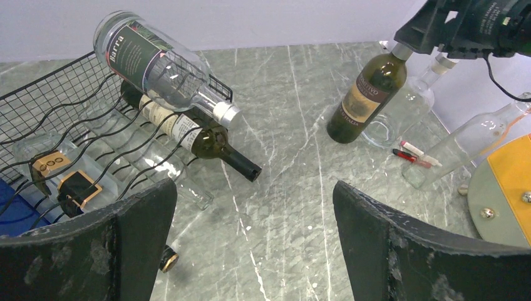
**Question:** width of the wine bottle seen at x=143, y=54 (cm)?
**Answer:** around 8.7 cm

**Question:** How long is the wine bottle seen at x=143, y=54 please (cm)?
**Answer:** around 23.9 cm

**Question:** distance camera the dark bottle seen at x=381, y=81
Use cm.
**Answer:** around 45.7 cm

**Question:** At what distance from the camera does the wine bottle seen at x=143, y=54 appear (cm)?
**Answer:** around 35.9 cm

